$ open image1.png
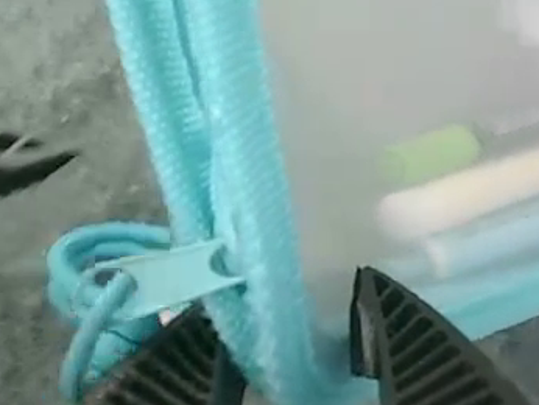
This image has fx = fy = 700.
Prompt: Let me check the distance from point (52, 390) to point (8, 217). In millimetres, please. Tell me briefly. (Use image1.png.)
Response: Straight line: 56 mm.

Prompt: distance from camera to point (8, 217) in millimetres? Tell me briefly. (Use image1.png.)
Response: Estimated at 236 mm.

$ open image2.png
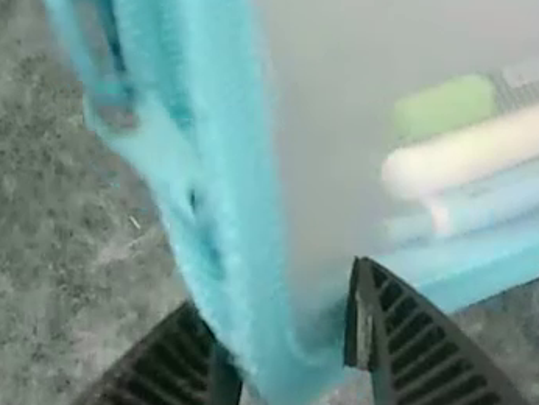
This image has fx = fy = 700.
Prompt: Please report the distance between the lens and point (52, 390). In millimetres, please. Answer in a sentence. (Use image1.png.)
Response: That's 225 mm.

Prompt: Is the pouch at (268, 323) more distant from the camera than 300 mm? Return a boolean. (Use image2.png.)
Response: False

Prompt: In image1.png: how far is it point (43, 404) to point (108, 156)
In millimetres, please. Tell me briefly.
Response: Approximately 78 mm.

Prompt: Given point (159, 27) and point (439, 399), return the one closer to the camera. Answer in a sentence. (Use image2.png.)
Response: Point (439, 399) sits closer.

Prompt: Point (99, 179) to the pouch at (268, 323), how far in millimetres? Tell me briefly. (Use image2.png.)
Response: 95 mm or so.

